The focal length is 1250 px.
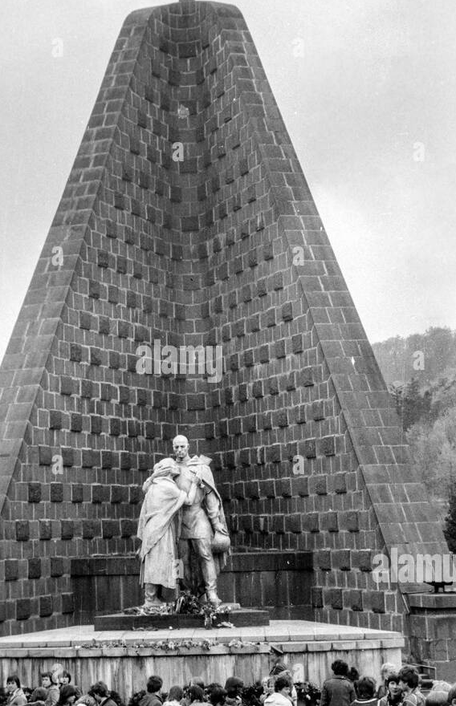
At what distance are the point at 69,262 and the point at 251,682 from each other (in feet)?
30.6

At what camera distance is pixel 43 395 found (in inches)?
861

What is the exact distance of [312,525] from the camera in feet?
72.4

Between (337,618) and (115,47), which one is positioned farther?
(115,47)

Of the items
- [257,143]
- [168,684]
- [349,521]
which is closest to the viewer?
[168,684]

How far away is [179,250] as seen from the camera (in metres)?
26.3

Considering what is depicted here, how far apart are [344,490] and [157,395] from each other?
5.92 meters

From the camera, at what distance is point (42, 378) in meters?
21.9

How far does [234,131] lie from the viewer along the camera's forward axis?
25549mm

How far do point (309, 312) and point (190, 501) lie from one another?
5.02 meters

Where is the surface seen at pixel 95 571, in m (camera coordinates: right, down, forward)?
(-2.40, 3.98, 22.62)

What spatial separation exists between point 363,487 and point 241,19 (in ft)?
38.1

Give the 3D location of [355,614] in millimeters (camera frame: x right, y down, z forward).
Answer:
(2089, 4300, 20500)

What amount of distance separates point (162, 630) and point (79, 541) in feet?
16.4

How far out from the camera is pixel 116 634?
59.8 feet

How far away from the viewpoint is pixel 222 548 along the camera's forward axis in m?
18.9

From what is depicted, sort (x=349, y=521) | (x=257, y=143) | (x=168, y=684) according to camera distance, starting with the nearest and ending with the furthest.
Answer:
(x=168, y=684)
(x=349, y=521)
(x=257, y=143)

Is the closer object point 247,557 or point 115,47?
point 247,557

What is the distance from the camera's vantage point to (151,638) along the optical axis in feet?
56.9

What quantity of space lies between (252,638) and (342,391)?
5352 mm

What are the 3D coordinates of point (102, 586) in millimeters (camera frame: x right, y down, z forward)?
(-2293, 4260, 22678)

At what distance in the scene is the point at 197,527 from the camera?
18.7 metres
